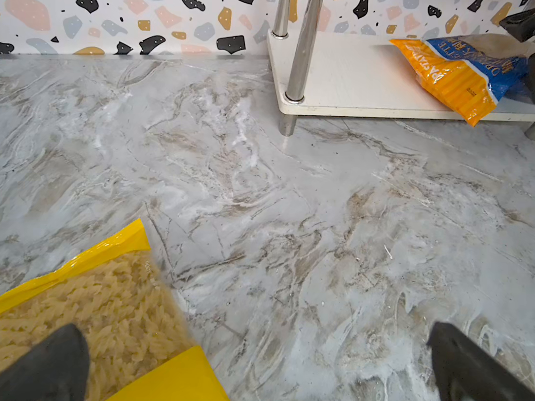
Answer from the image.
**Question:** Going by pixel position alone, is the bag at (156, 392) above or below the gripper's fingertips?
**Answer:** Below.

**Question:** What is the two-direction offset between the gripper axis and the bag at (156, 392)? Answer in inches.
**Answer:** Left by 3.4in, down by 7.1in.

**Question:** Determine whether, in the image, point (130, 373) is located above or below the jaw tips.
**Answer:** Below.

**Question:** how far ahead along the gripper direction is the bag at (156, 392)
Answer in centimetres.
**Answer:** About 9.6cm.

